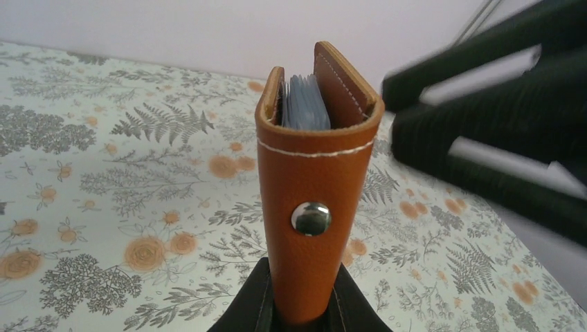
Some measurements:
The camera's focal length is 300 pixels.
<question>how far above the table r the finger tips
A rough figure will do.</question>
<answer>To bring its tips level with the table, the hand must descend 26cm.</answer>
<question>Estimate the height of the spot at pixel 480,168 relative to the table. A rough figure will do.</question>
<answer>Relative to the table, the height of the spot at pixel 480,168 is 31cm.</answer>
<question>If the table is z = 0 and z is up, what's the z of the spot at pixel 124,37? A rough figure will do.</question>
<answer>Measured up from the table, the spot at pixel 124,37 is at 4cm.</answer>
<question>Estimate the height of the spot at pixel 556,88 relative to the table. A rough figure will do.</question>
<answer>Relative to the table, the height of the spot at pixel 556,88 is 33cm.</answer>
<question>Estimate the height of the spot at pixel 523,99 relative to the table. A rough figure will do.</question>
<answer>Relative to the table, the height of the spot at pixel 523,99 is 33cm.</answer>
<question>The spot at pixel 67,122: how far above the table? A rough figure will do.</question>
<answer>Relative to the table, the height of the spot at pixel 67,122 is 0cm.</answer>
